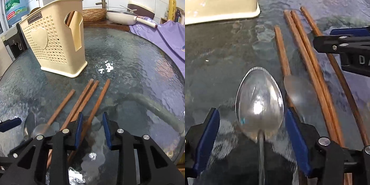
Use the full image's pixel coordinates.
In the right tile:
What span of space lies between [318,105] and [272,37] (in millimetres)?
98

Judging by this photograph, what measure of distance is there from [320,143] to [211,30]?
18.2 centimetres

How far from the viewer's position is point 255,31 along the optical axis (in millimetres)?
189

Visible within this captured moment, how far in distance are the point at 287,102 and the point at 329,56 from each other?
0.078 m

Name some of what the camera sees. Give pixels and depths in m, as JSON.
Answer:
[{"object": "steel spoon", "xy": [259, 102], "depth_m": 0.120}]

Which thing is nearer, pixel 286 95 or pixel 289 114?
pixel 289 114

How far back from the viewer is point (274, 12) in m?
0.215

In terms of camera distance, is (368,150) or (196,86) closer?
(368,150)

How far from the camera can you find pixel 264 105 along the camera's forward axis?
119 mm

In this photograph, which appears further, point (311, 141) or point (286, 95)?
point (286, 95)

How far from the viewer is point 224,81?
0.147 metres

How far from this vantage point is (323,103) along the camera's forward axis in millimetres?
141

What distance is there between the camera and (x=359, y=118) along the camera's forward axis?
0.465ft

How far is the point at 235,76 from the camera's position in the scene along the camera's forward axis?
151mm

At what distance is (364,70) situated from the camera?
0.300 feet

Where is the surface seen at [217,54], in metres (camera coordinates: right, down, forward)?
(-0.064, -0.040, 0.163)

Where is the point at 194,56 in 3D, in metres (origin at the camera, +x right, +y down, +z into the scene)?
(-0.090, -0.038, 0.158)

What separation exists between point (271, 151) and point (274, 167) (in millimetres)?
13
